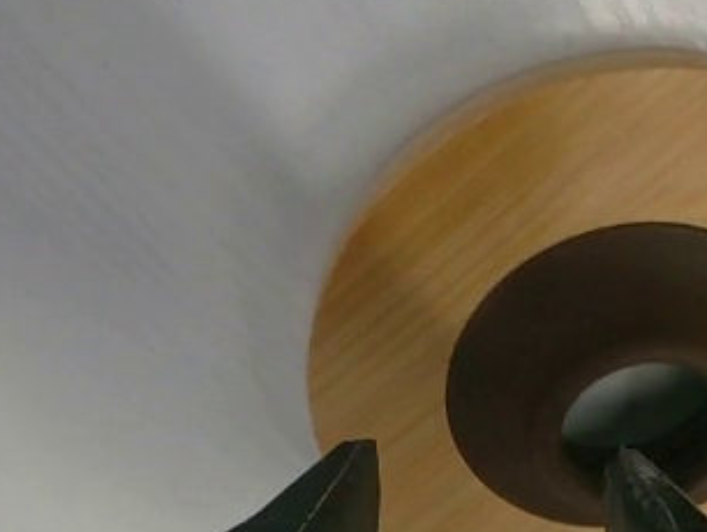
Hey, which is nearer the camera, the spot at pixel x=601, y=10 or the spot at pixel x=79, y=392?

the spot at pixel x=601, y=10

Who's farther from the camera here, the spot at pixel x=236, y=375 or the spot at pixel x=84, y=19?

the spot at pixel x=236, y=375

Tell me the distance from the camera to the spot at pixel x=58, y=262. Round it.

0.17 meters

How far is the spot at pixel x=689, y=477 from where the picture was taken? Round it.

0.16 meters

